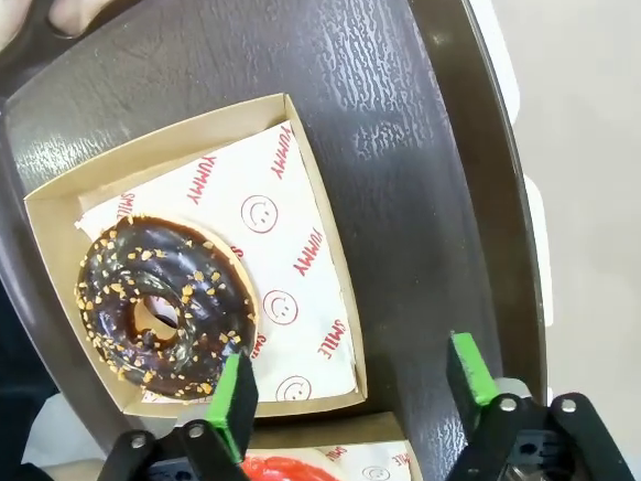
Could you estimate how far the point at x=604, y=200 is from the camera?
35.6 cm

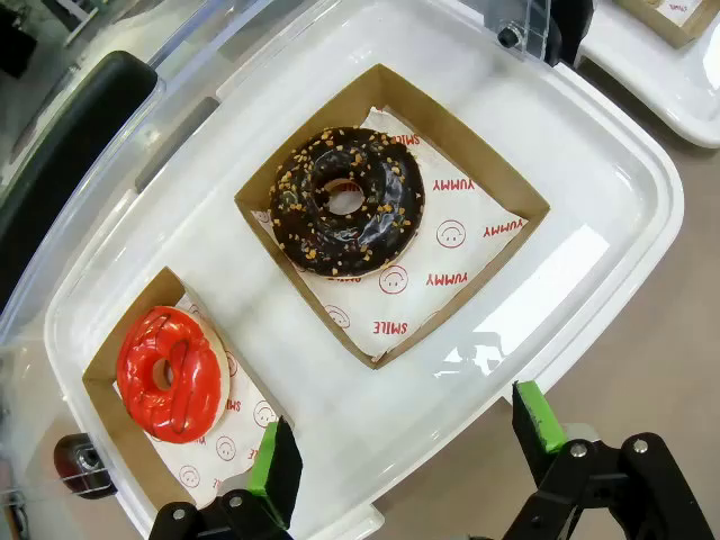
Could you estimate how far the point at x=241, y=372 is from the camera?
25.9 cm

